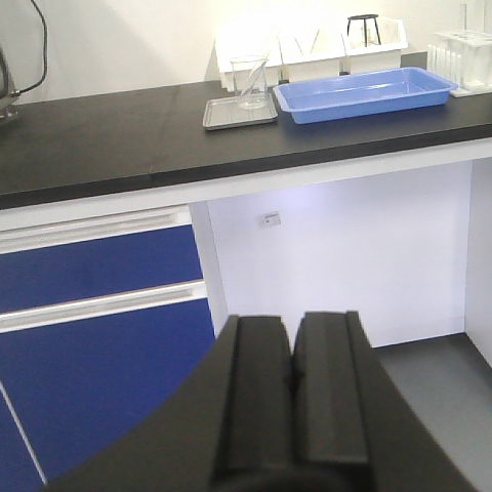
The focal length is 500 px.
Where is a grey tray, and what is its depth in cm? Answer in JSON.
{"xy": [224, 113], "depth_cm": 105.7}
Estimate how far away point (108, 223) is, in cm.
81.5
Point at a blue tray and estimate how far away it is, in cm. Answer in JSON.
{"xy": [432, 92], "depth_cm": 90.9}
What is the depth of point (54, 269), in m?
0.83
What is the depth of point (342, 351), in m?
0.10
